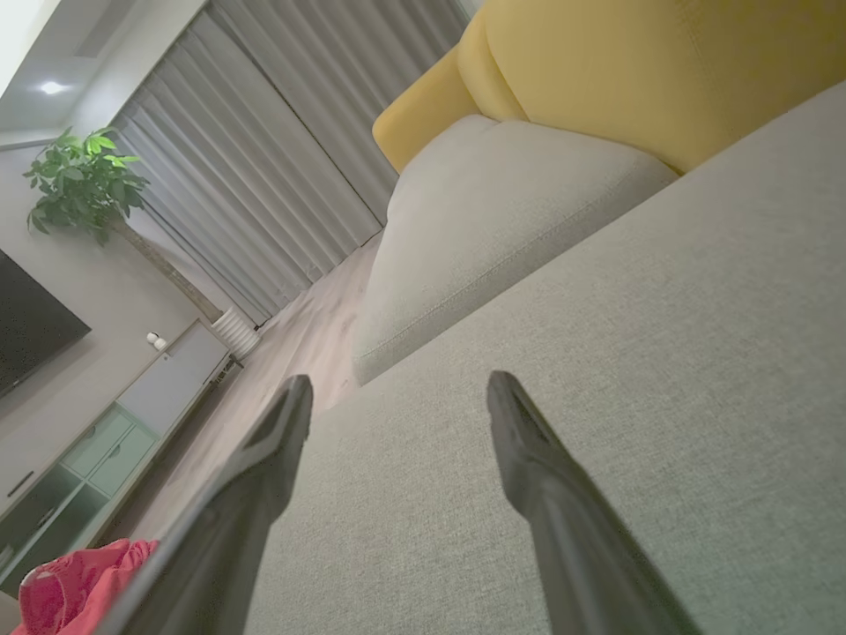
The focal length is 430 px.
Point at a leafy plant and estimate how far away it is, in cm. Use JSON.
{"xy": [81, 175], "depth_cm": 289.9}
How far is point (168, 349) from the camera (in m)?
2.79
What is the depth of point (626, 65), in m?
0.55
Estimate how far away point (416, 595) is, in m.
0.23
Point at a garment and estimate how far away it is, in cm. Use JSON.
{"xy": [70, 592], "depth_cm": 45.7}
